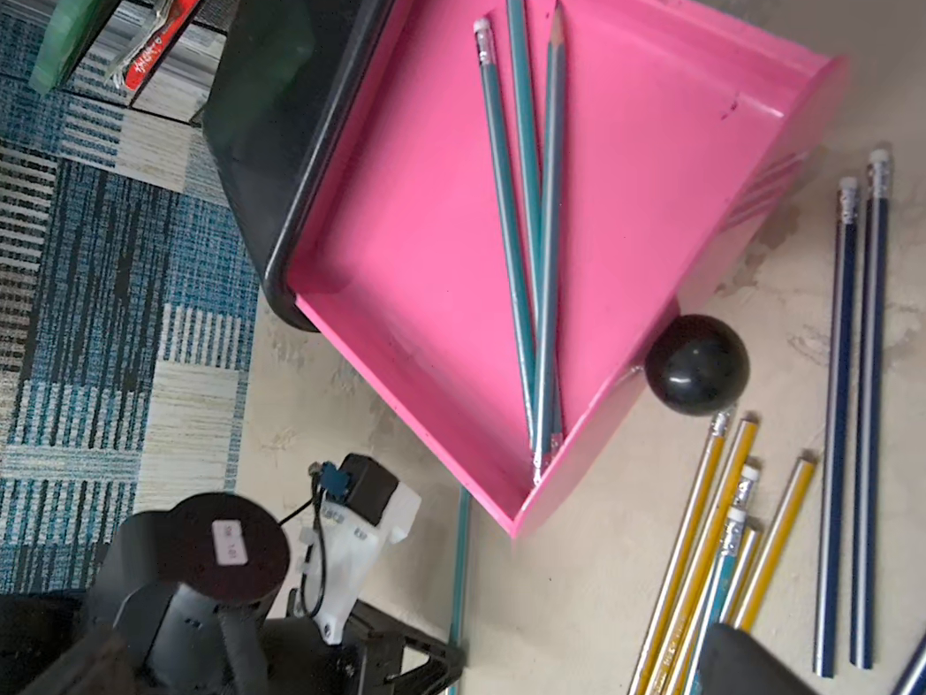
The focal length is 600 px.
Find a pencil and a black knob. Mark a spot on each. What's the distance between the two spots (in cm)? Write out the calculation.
Pencil: pixel (480, 29), depth ≈ 25.8 cm
Black knob: pixel (698, 357), depth ≈ 18.6 cm
Difference in the image plane ≈ 14.2 cm
Depth difference = 25.8 - 18.6 = 7.2 cm
Straight-line distance = sqrt(difference in the image plane^2 + depth difference^2) = sqrt(14.2^2 + 7.2^2) = 15.9 cm
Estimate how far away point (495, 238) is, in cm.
26.2
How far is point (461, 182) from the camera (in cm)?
27.3
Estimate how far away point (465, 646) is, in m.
0.398
